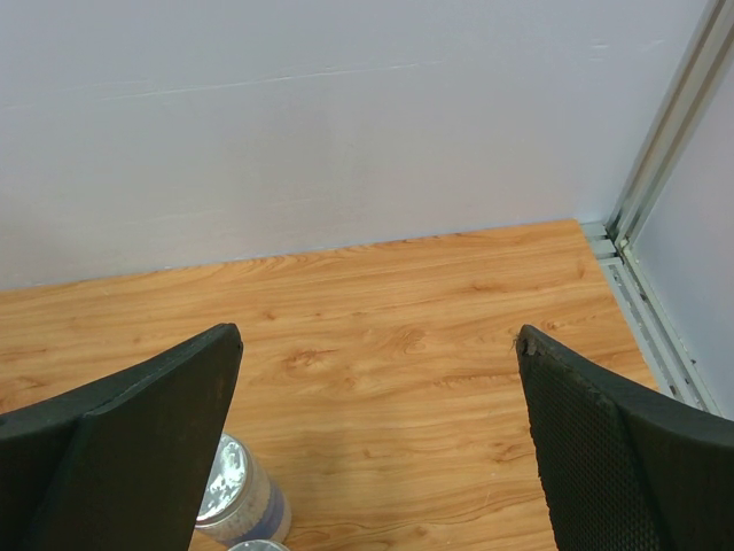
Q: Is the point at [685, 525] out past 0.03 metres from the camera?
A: Yes.
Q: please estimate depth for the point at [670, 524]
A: 6.3 centimetres.
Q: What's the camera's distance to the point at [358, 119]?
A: 48.4 centimetres.
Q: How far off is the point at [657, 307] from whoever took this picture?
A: 58.6 centimetres.
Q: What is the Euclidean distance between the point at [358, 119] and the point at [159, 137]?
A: 19.1 centimetres.
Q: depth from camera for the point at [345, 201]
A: 56.9 centimetres.
